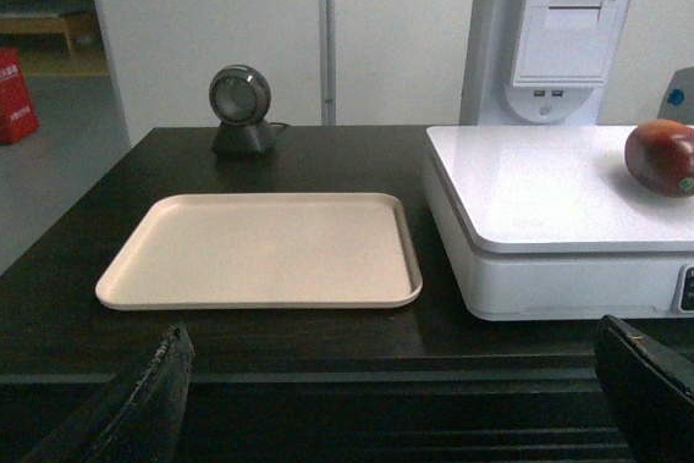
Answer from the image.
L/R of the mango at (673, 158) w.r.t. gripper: right
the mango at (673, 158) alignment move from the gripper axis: 0.26 m right; 0.08 m down
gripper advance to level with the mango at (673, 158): 0.30 m
